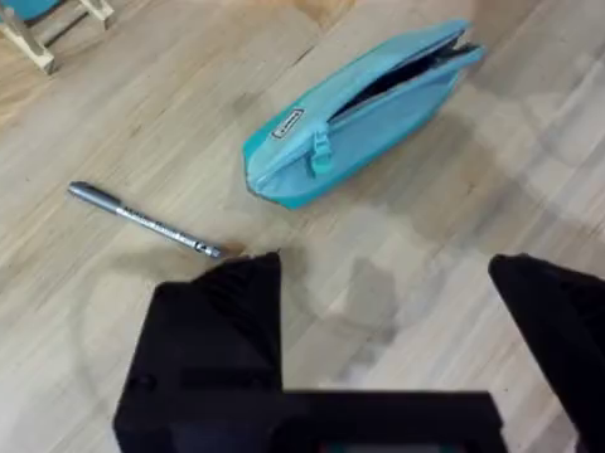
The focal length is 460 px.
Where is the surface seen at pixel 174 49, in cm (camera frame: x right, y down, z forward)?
(-12.0, -16.6, 42.8)

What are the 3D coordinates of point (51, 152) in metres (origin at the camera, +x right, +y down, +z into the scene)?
(-0.221, -0.065, 0.395)

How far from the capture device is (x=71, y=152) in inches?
15.66

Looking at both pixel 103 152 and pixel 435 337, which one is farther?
pixel 435 337

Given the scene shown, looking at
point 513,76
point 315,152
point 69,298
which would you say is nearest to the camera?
point 315,152

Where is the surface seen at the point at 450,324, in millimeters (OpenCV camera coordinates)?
(139, 92, 438)

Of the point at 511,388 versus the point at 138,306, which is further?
the point at 511,388

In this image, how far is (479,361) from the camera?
438 millimetres

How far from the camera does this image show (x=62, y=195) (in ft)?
1.28

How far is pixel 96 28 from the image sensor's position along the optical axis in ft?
1.37

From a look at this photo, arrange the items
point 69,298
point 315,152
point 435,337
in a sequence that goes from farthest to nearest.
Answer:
1. point 435,337
2. point 69,298
3. point 315,152

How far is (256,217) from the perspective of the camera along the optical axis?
0.42 m

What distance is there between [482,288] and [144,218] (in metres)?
0.32

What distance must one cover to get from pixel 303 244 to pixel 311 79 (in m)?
0.16

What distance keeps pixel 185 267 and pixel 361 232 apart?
0.17 metres

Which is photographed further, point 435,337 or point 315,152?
point 435,337

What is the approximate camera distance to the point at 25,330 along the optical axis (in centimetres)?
37.1

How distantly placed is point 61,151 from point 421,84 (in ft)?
1.02

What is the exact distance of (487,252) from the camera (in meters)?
0.46

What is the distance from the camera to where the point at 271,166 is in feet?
1.20

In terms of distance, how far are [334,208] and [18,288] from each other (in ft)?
0.93

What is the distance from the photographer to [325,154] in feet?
1.15

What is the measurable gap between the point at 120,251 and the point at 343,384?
23.0 cm
